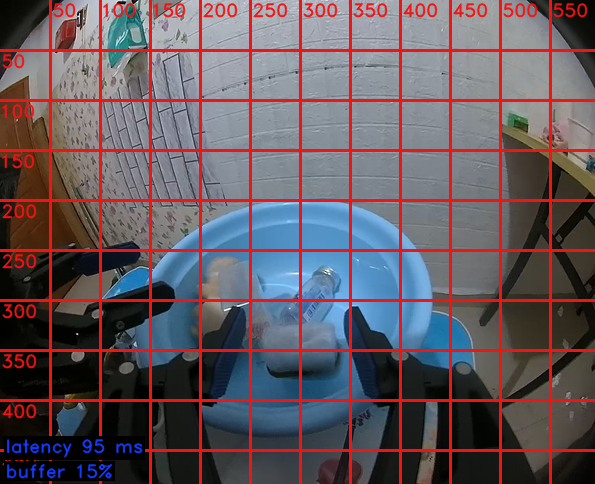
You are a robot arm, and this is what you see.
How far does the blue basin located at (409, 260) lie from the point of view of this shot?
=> Around 17.1 cm.
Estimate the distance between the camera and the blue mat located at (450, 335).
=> Around 19.6 cm.
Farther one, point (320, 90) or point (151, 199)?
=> Point (151, 199).
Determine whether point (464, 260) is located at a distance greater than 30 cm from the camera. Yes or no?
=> Yes.
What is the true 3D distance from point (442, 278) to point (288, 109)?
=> Around 76.5 cm.
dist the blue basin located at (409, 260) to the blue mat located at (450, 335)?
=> Around 11.7 cm.
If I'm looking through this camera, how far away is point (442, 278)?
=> Around 72.0 cm.
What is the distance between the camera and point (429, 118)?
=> Around 42.7 cm.
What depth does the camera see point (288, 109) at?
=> Around 51.9 cm.
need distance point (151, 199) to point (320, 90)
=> Around 83.9 cm.
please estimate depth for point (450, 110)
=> Around 38.9 cm.
